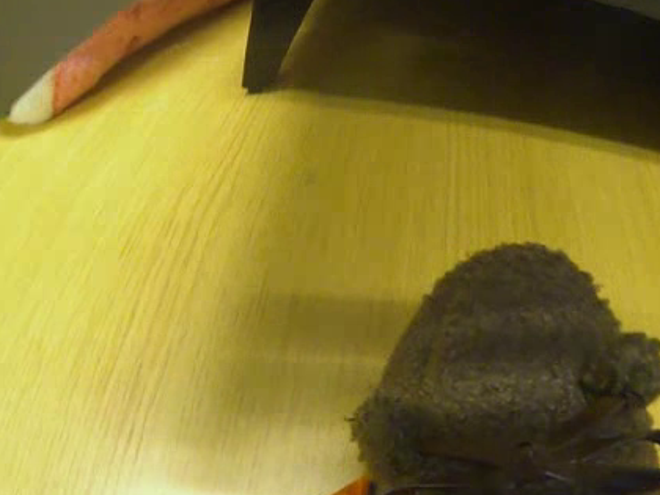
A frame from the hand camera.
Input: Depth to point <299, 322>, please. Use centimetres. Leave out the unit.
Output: 20.9
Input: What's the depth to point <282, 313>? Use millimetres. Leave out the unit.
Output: 212
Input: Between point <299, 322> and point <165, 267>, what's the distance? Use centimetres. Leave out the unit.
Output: 7.2
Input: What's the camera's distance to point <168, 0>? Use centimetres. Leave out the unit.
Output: 30.9
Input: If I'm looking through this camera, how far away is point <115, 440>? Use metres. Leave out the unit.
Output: 0.177
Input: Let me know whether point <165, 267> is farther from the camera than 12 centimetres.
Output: yes
